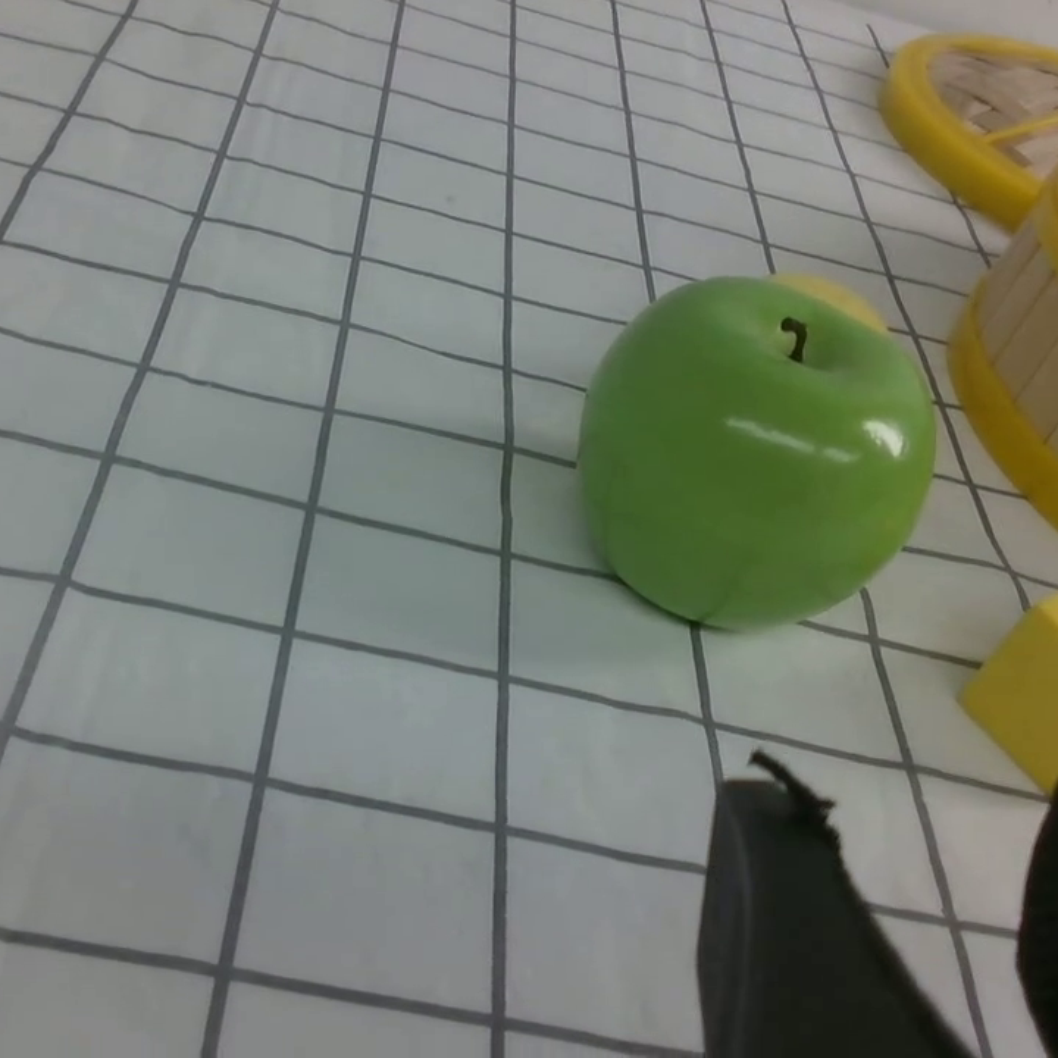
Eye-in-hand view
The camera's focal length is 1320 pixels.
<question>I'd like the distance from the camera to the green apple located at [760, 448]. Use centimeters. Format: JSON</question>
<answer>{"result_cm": 28.5}</answer>
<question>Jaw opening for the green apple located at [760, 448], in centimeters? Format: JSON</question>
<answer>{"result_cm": 8.0}</answer>
